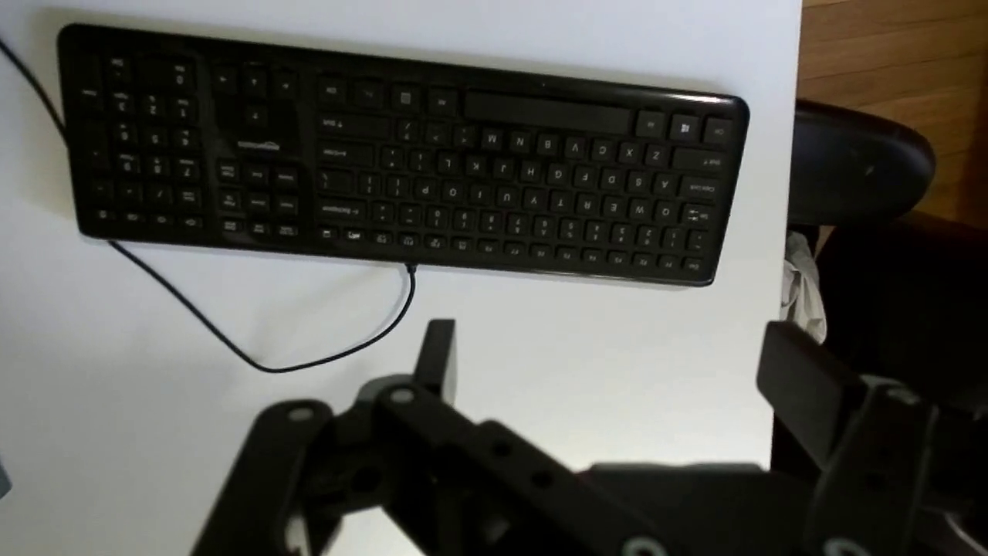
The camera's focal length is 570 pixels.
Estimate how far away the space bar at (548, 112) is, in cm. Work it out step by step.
True size: about 11.1 cm
Endpoints: (465, 103), (630, 122)
Size in pixels = sqrt((630 - 465)^2 + (122 - 103)^2) = 166 px
Distance from the camera = focal length * true size / size in pixels = 570 * 11.1 / 166 = 38.1 cm
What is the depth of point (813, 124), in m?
0.454
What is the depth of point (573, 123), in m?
0.380
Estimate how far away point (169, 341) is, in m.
0.451
